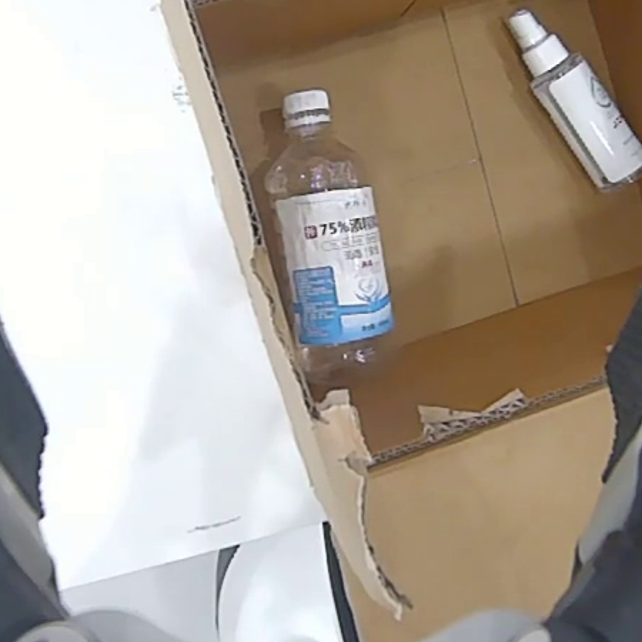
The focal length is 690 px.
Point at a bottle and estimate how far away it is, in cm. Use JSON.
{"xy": [567, 89], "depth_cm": 45.9}
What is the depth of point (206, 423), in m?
0.471
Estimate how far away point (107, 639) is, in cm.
6.2
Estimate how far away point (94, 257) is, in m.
0.457
